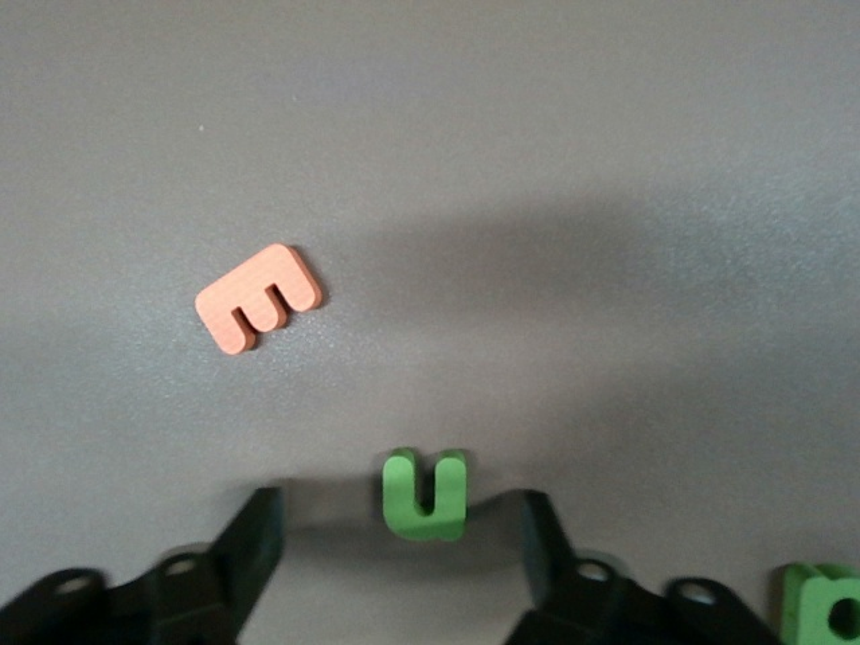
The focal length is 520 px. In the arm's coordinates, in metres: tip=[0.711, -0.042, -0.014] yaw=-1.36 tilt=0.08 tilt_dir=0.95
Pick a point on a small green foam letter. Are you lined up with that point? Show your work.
Small green foam letter: pixel (410, 520)
Going straight down, the gripper lands at: (401, 525)
Offset right in the picture ≈ 0.005 m
Offset up in the picture ≈ 0.008 m
Picture right, in the arm's axes = (cos(yaw), sin(yaw)) = (cos(-1.36), sin(-1.36)) = (0.209, -0.978)
Picture up, in the arm's axes = (-sin(yaw), cos(yaw)) = (0.978, 0.209)
Move = offset right × picture right + offset up × picture up = 0.005 × (0.209, -0.978) + 0.008 × (0.978, 0.209) = (0.009, -0.003) m
Goal = tip + move = (0.711, -0.042) + (0.009, -0.003) = (0.720, -0.045) m
Length of the move = √(0.009² + (-0.003)²) = 0.009 m
Lined up (within 0.02 m)? 0.009 < 0.02, so yes
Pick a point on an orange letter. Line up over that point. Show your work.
Orange letter: pixel (246, 289)
Going straight down, the gripper lands at: (401, 525)
Offset right in the picture ≈ -0.039 m
Offset up in the picture ≈ 0.074 m
Picture right, in the arm's axes = (cos(yaw), sin(yaw)) = (cos(-1.36), sin(-1.36)) = (0.209, -0.978)
Picture up, in the arm's axes = (-sin(yaw), cos(yaw)) = (0.978, 0.209)
Move = offset right × picture right + offset up × picture up = -0.039 × (0.209, -0.978) + 0.074 × (0.978, 0.209) = (0.064, 0.054) m
Goal = tip + move = (0.711, -0.042) + (0.064, 0.054) = (0.775, 0.012) m
Length of the move = √(0.064² + 0.054²) = 0.084 m
Lined up before the move (within 0.02 m)? 0.084 ≥ 0.02, so no
